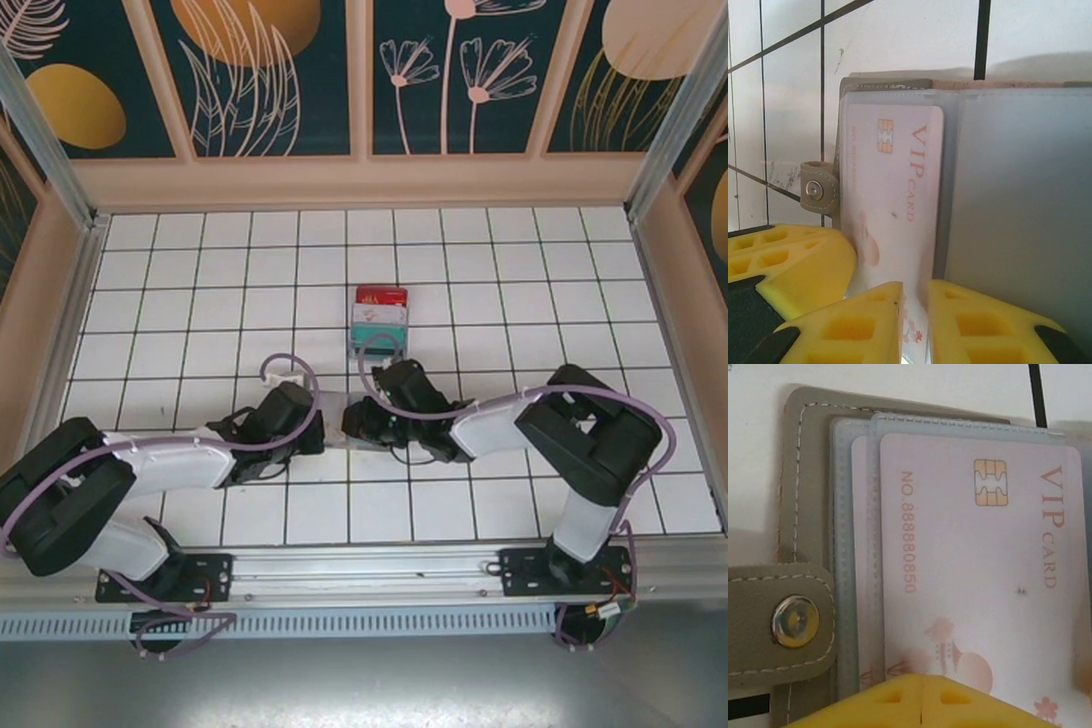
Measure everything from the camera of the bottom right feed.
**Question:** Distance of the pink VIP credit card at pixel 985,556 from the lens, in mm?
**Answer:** 103 mm

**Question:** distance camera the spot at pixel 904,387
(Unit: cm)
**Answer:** 11 cm

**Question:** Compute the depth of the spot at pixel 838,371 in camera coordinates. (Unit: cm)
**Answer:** 11 cm

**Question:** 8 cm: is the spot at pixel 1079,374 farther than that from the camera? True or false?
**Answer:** true

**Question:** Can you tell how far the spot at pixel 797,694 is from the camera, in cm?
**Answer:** 9 cm

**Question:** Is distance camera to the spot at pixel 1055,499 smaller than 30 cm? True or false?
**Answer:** true

